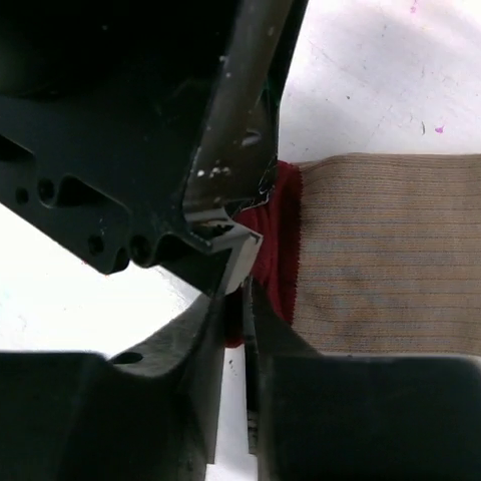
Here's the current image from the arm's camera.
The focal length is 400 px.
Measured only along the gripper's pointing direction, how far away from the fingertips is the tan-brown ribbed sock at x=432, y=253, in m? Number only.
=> 0.018
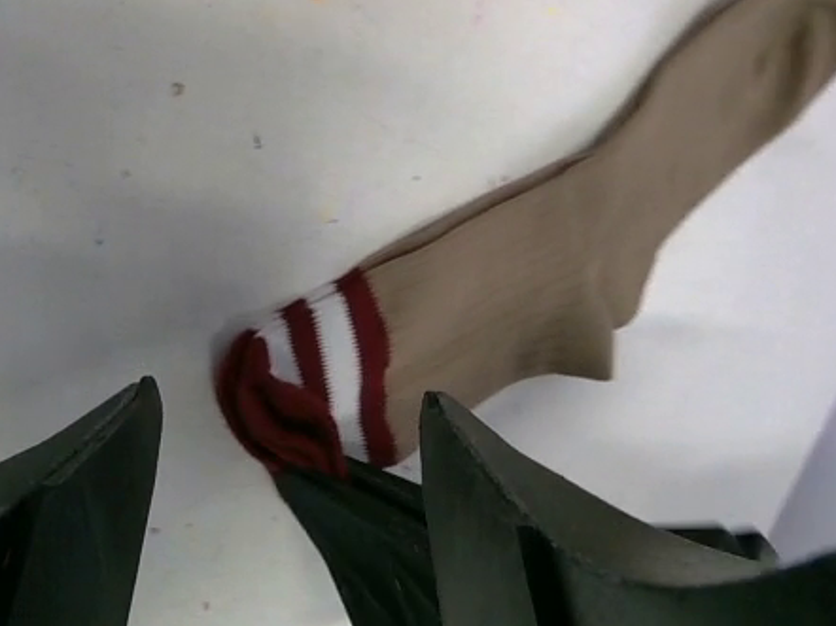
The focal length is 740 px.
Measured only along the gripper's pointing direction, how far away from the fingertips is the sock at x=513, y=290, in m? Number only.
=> 0.102
